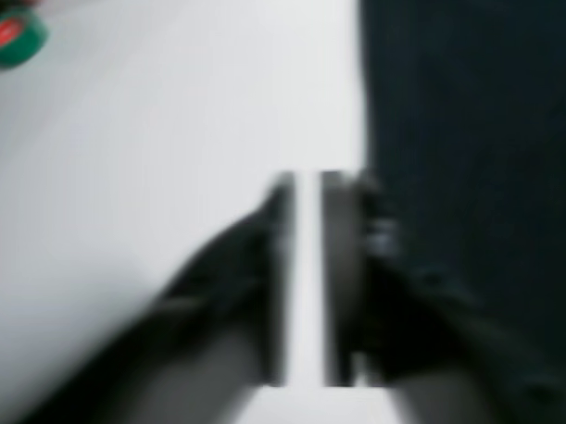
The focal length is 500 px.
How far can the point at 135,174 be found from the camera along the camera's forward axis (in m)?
0.321

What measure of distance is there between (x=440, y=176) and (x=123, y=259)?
0.180m

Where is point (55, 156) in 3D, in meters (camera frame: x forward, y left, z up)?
(0.349, 0.152, 0.037)

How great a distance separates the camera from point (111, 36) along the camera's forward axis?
40.8 cm

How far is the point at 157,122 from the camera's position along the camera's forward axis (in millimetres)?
340

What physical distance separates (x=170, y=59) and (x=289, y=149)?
5.33 inches

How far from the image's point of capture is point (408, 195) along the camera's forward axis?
25.7 cm

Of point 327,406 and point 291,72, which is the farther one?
point 291,72

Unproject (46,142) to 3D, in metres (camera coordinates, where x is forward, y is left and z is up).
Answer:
(0.360, 0.163, 0.049)

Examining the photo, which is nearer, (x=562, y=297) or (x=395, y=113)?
(x=562, y=297)

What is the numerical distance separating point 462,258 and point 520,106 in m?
0.096

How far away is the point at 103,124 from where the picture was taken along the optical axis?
13.92 inches

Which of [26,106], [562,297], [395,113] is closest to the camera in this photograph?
[562,297]

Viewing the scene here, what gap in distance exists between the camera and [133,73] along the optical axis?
0.374 meters

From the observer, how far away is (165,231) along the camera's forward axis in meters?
0.293

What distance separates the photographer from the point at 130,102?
0.359 meters

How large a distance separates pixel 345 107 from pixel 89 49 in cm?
22.8

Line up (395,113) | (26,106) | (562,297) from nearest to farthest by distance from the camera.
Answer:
(562,297) < (395,113) < (26,106)

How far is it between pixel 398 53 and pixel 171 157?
6.14 inches

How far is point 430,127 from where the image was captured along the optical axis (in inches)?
10.77

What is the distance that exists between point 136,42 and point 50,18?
0.114 m

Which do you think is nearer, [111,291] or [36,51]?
[111,291]

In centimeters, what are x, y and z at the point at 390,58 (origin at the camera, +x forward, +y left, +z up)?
(30.8, -6.7, 9.5)
